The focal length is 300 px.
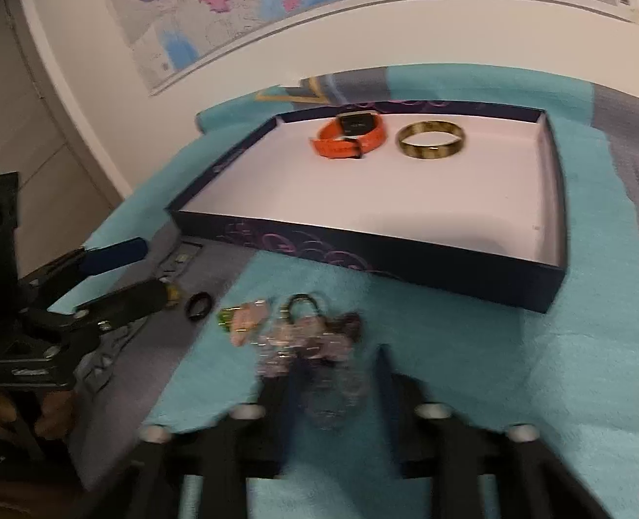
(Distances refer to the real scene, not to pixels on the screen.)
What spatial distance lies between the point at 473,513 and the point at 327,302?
12.6 centimetres

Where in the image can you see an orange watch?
[347, 137]

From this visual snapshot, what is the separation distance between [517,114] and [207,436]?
294mm

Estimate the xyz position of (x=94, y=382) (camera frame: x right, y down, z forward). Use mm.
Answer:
(-182, 92, 175)

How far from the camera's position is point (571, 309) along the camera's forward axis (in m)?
0.103

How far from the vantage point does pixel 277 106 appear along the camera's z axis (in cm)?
45.2

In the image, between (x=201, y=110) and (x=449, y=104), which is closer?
(x=449, y=104)

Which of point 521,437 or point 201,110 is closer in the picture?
point 521,437

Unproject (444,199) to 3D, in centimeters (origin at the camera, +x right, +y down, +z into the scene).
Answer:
(8.1, -4.0, 18.2)

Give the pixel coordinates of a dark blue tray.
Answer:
(385, 256)

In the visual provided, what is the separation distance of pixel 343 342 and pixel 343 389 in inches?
0.83

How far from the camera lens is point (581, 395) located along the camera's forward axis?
7.7cm

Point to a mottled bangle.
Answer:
[430, 138]

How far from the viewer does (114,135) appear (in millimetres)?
918

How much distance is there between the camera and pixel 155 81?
1.882ft

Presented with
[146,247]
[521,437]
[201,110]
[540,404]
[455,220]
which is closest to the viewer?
[521,437]

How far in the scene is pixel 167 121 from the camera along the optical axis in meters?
0.679

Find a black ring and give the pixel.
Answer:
(199, 307)

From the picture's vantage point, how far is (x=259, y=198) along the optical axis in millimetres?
259

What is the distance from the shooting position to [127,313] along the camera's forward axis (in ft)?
0.412

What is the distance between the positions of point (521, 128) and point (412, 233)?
159 mm
